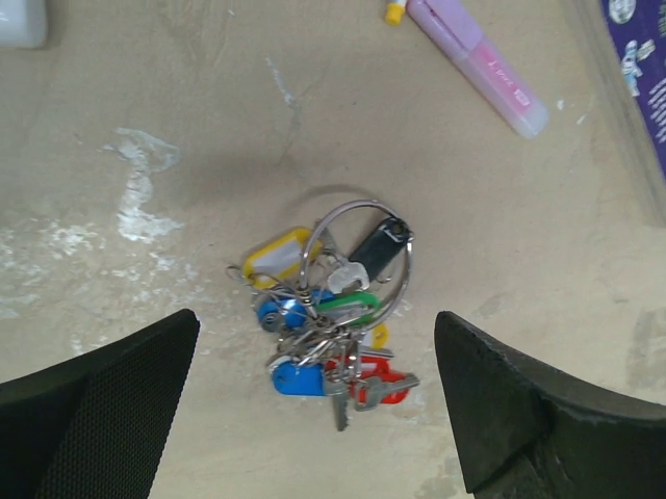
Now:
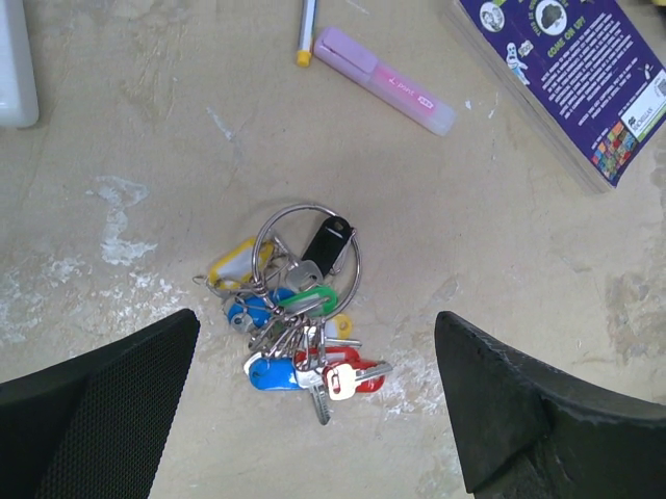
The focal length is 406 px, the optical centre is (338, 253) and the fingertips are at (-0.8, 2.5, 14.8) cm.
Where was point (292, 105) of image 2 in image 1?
[369, 72]
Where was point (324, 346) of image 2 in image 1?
[358, 358]
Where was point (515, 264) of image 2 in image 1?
[561, 288]
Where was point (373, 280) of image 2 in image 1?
[418, 289]
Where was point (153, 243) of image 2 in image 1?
[181, 221]
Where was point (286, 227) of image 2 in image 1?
[338, 221]
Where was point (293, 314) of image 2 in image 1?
[335, 325]
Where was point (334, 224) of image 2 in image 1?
[393, 226]
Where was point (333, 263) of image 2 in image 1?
[383, 269]
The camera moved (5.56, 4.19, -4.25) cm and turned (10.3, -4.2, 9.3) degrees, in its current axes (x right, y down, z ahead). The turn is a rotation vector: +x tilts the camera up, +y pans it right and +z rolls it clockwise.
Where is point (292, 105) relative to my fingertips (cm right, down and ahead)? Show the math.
Match in image 1: (369, 72)
Lens distortion: small
Without the rotation = (369, 72) rotated by (-10.3, 4.2, -9.3) degrees = (374, 148)
Disparity in x = 374 - 292 = 82 px
Pixels from centre = 374 - 338 = 36 px
Depth = (focal length * move right - pixels from centre * move ahead) / disparity = (406 * 5.56 - 36 * (-4.25)) / 82 = (2257.36 - (-153)) / 82 = 2410.36 / 82 = 29.4 cm
Right of the camera = (x - centre x) * depth / focal length = (292 - 338) * 29.4 / 406 = -3.3 cm
Down from the camera = (y - centre y) * depth / focal length = (105 - 253) * 29.4 / 406 = -10.7 cm
From the fingertips = (right, down, depth) - fingertips = (-3.3, -10.7, 29.4) - (-0.8, 2.5, 14.8) = (-2.5, -13.2, 14.6) cm
Between the fingers? no
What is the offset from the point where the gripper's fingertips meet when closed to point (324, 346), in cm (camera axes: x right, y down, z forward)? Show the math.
Match in image 1: (358, 358)
Lens distortion: small
Without the rotation = (358, 358) rotated by (-10.3, 4.2, -9.3) degrees = (414, 434)
Disparity in x = 414 - 324 = 90 px
Pixels from centre = 414 - 338 = 76 px
Depth = (focal length * move right - pixels from centre * move ahead) / disparity = (406 * 5.56 - 76 * (-4.25)) / 90 = (2257.36 - (-323)) / 90 = 2580.36 / 90 = 28.7 cm
Right of the camera = (x - centre x) * depth / focal length = (324 - 338) * 28.7 / 406 = -1.0 cm
Down from the camera = (y - centre y) * depth / focal length = (346 - 253) * 28.7 / 406 = 6.6 cm
From the fingertips = (right, down, depth) - fingertips = (-1.0, 6.6, 28.7) - (-0.8, 2.5, 14.8) = (-0.2, 4.1, 13.9) cm
Between the fingers? no
